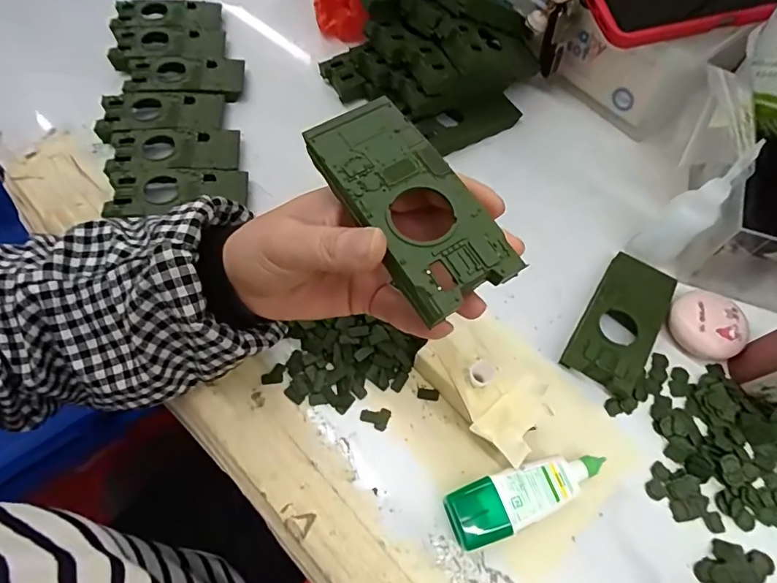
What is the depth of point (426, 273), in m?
0.189
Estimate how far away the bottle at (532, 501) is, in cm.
26.6
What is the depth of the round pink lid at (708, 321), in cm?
31.1
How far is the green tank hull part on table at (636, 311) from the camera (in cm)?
31.7
